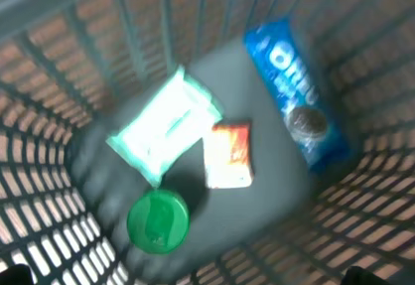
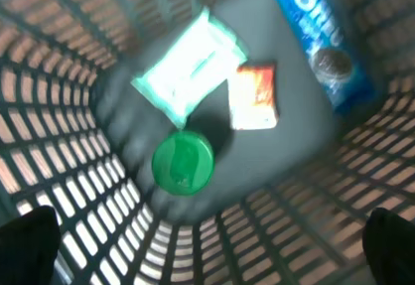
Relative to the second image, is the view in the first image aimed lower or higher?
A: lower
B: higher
B
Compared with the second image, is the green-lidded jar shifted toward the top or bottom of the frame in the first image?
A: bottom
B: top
A
